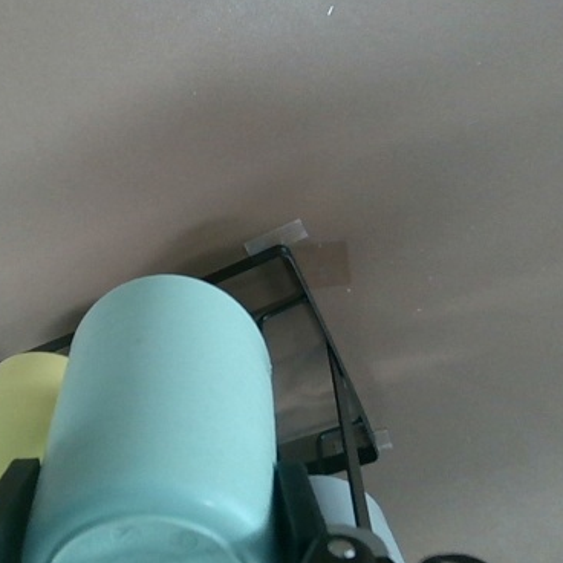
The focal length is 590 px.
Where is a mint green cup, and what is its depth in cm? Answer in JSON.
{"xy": [147, 543], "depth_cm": 12.1}
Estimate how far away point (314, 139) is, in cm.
27.0
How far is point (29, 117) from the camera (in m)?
0.28
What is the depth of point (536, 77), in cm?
25.1
